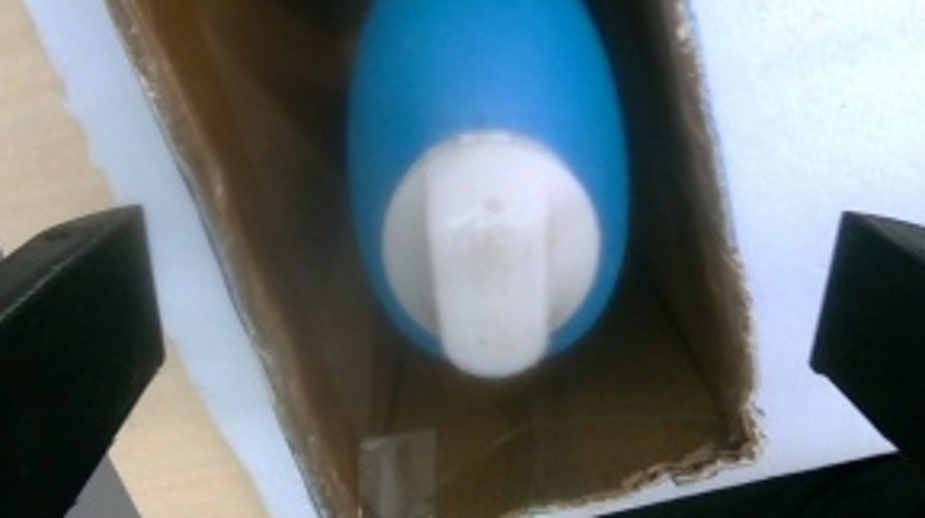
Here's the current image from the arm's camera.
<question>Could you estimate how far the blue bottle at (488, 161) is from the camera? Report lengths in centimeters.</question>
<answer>Roughly 10.3 cm.</answer>
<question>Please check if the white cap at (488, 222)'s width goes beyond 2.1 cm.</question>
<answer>Yes.</answer>
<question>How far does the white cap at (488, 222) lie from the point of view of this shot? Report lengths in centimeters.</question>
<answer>Approximately 9.7 cm.</answer>
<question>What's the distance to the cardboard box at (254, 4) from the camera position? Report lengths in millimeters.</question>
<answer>Somewhere near 193 mm.</answer>
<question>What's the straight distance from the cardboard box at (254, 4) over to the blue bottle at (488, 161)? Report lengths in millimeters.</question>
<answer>About 117 mm apart.</answer>
